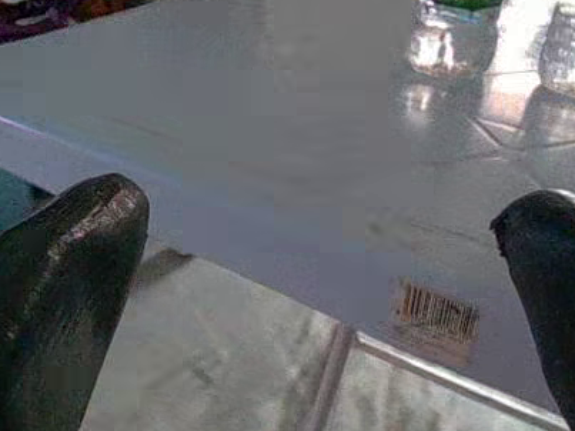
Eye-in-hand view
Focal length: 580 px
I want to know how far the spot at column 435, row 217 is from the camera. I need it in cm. Somewhere near 21.6 centimetres.
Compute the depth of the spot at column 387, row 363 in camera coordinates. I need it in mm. Looks like 1136 millimetres.
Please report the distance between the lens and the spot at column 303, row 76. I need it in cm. Its depth is about 35.7 centimetres.
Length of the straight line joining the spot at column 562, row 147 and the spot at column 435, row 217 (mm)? The distance is about 116 millimetres.
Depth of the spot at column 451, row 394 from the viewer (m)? Somewhere near 1.085 metres.
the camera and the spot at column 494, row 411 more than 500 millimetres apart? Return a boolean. True
